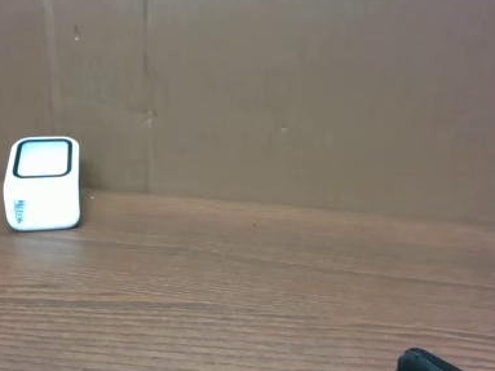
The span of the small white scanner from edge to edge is 88 mm.
